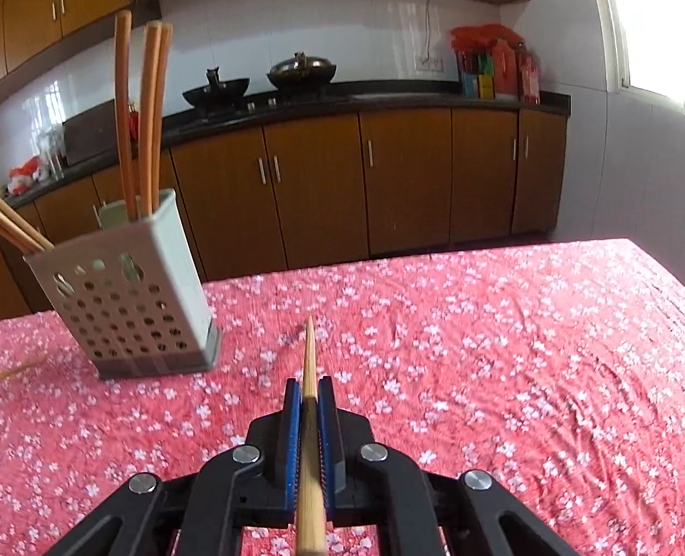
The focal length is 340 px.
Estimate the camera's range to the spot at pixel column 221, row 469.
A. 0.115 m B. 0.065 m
B. 0.065 m
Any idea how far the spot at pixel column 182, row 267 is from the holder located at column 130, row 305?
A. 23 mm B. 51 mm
B. 51 mm
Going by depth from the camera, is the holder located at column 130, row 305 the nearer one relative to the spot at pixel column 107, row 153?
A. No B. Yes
B. Yes
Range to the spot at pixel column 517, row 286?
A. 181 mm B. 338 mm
B. 338 mm
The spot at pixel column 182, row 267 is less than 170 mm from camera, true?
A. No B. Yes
A. No
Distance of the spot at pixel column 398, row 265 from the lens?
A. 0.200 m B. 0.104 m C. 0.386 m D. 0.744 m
C. 0.386 m
